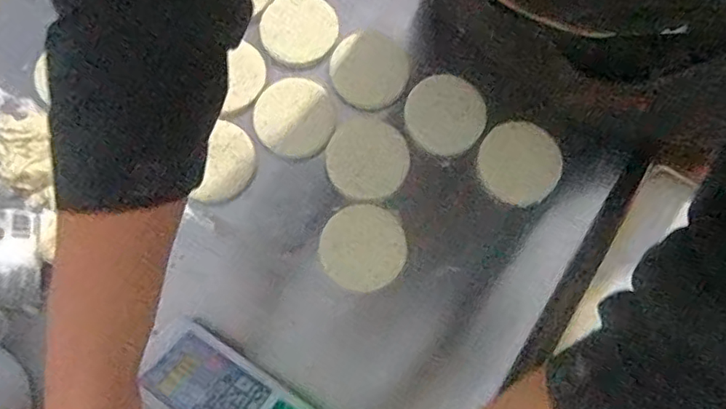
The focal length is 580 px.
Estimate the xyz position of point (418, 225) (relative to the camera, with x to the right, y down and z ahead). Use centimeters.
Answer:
(6.6, 2.5, 68.5)

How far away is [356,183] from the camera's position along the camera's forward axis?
69.1cm

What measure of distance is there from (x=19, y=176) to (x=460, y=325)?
714 millimetres

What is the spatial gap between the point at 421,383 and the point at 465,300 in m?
0.172

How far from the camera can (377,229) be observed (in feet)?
2.231

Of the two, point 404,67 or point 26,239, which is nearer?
point 26,239

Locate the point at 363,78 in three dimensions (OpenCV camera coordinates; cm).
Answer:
(0.1, -15.6, 71.5)

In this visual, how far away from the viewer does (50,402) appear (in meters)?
0.349

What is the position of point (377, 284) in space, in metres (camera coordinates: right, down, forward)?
(0.017, 0.091, 0.662)

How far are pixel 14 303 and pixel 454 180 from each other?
0.508m

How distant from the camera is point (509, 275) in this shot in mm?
1022

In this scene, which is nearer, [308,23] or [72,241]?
[72,241]

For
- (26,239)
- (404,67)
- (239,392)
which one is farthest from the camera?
(404,67)

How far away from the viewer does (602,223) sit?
70.4 cm

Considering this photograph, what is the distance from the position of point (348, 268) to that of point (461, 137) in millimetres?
213

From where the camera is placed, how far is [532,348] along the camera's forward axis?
67.4cm

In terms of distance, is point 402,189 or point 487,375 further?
point 487,375

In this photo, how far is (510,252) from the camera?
1.044 meters

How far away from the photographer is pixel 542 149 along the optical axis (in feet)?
2.288

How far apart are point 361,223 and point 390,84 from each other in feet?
0.586

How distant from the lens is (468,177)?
0.700 m

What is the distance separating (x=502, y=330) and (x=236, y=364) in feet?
1.738

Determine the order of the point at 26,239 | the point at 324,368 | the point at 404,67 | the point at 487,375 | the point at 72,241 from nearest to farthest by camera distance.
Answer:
the point at 72,241, the point at 26,239, the point at 404,67, the point at 487,375, the point at 324,368
